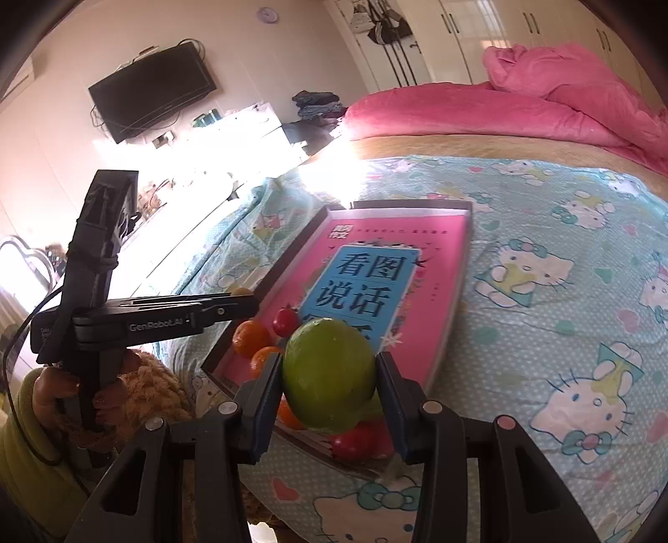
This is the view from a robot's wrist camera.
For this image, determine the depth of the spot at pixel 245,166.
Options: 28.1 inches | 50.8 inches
50.8 inches
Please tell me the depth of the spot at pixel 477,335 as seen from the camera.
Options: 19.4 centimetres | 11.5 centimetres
19.4 centimetres
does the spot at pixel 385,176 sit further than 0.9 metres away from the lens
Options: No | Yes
No
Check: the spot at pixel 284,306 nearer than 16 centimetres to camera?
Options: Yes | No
No
